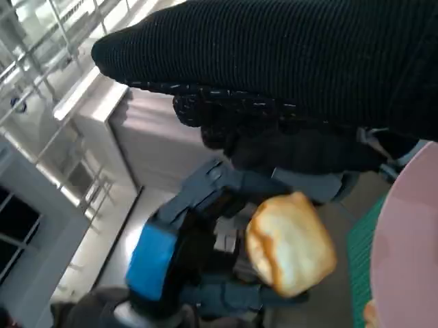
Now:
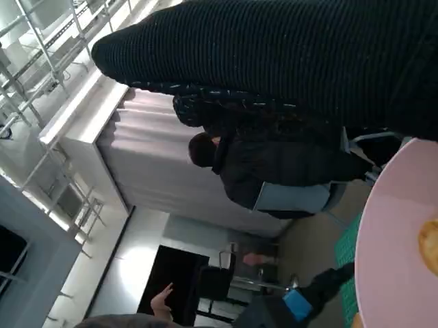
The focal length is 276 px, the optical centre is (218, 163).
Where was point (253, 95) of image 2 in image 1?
on the gripper
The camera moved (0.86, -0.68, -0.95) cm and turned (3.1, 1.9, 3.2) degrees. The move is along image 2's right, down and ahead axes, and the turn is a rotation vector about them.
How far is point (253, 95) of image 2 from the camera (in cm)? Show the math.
Match in image 1: it moves with the camera, so can't triangulate
Estimated depth: about 6.6 cm
